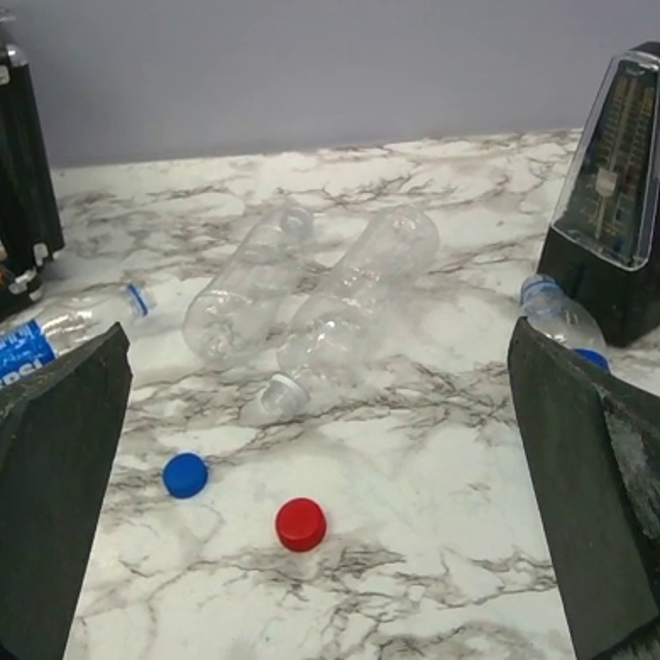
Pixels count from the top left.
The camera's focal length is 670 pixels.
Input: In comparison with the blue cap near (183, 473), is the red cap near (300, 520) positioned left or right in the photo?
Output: right
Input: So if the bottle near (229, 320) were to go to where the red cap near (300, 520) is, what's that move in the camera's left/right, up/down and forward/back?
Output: 6.1 centimeters right, 11.7 centimeters down, 9.6 centimeters back
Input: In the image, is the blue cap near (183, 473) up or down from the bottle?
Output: down
